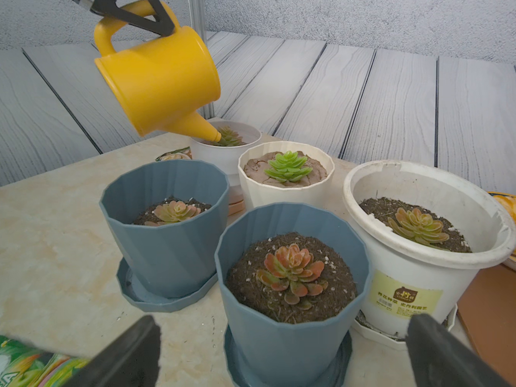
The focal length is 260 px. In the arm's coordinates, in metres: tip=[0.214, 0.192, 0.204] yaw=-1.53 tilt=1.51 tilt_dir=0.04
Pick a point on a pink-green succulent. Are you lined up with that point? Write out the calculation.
Pink-green succulent: at (228, 136)
Going straight down, the gripper lands: below the image
Gap right in the image: about -0.103 m
Gap up in the image: about 0.366 m
Image right, in the arm's axes = (cos(yaw), sin(yaw)) = (cos(-1.53), sin(-1.53)) = (0.041, -0.999)
Image up, in the arm's axes = (-sin(yaw), cos(yaw)) = (0.999, 0.041)
Move = gap right * image right + gap up * image up = -0.103 * (0.041, -0.999) + 0.366 * (0.999, 0.041) = (0.361, 0.118) m
New position = tip + move = (0.214, 0.192) + (0.361, 0.118) = (0.575, 0.310) m
Length of the move = sqrt(0.361^2 + 0.118^2) = 0.380 m
Lined up (within 0.02 m)? 0.380 >= 0.02, so no
